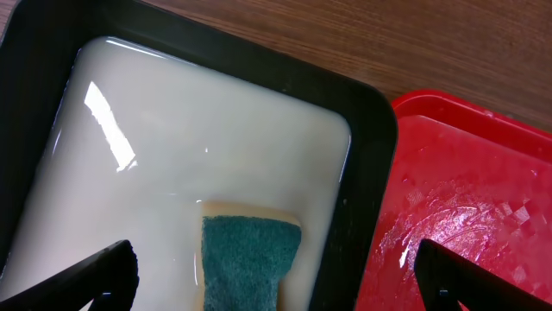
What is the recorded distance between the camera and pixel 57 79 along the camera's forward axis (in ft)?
0.48

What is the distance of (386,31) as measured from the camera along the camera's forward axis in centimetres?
19.9

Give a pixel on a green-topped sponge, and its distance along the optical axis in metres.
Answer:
(248, 258), 0.143 metres

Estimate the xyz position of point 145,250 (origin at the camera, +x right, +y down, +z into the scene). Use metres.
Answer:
(-0.075, 0.054, 0.160)

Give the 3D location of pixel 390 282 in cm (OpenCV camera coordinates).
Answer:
(7.9, 8.7, 19.2)

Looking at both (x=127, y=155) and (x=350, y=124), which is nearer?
(x=127, y=155)

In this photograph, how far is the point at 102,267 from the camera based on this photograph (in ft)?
0.25

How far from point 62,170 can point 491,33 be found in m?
0.31

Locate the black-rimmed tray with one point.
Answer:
(366, 173)

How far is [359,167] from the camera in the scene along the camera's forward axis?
0.17 meters

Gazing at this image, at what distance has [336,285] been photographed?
0.16 metres

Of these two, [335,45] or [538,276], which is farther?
[538,276]

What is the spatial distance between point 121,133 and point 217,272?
9.4 cm

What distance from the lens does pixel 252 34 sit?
0.587ft

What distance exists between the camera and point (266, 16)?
0.18 m

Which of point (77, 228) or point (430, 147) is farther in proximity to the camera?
point (430, 147)

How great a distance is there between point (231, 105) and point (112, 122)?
68 millimetres

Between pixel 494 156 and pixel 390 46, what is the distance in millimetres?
117

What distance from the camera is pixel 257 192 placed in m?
0.17
